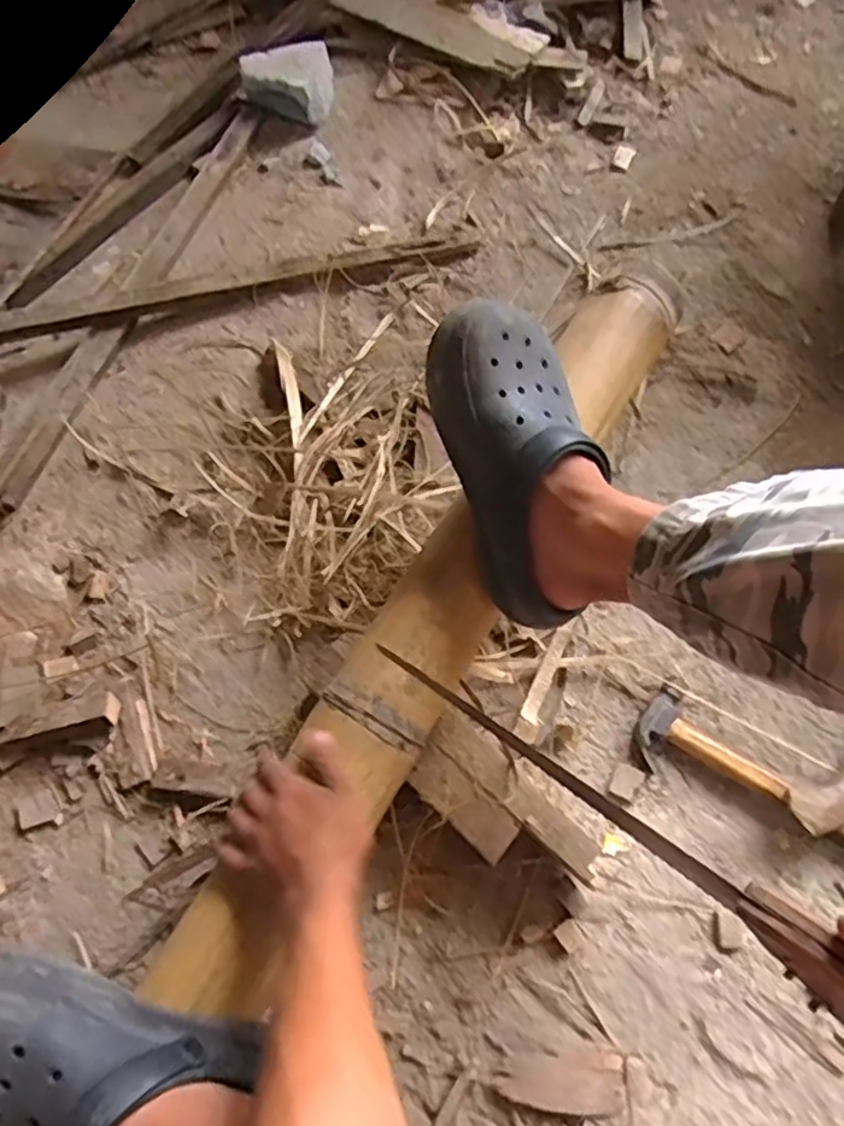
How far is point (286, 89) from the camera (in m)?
1.043
